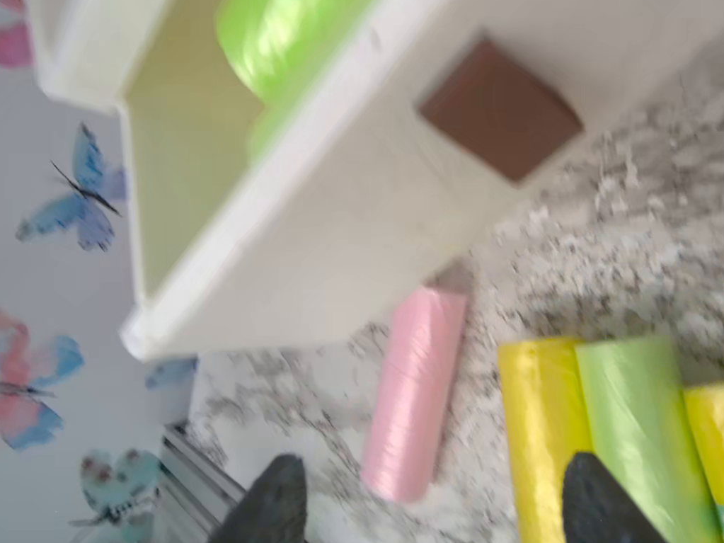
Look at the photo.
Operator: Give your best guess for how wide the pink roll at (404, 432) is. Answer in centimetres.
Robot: 4.6 centimetres
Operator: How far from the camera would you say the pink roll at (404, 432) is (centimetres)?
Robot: 31.0 centimetres
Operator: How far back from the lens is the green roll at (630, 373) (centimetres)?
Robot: 21.5 centimetres
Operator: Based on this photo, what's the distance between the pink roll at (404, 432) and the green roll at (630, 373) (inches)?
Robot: 6.1 inches
